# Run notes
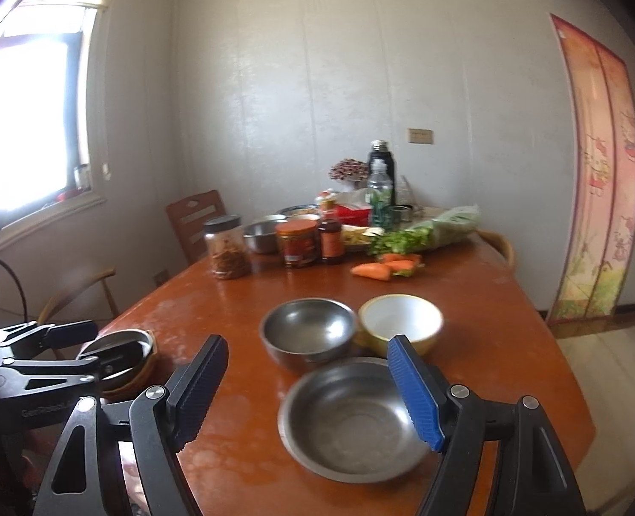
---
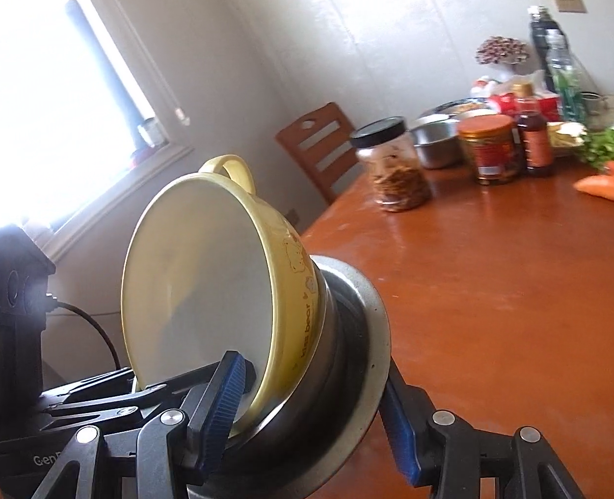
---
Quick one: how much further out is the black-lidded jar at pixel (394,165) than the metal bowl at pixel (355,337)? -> 32.6 centimetres
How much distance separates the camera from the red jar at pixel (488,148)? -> 38.9 centimetres
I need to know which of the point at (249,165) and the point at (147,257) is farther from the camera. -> the point at (249,165)
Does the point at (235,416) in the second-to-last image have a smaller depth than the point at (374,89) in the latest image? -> yes
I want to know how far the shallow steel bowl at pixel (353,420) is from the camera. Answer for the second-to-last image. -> 23.8 centimetres
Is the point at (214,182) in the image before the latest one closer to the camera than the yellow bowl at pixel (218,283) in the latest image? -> no
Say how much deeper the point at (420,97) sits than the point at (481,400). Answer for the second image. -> 90.4 centimetres
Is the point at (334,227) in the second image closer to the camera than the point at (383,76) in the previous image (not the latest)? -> yes
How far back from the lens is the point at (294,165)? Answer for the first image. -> 132.7 centimetres
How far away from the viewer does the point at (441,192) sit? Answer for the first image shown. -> 119.8 centimetres
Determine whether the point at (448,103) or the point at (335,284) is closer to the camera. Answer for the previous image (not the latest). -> the point at (335,284)
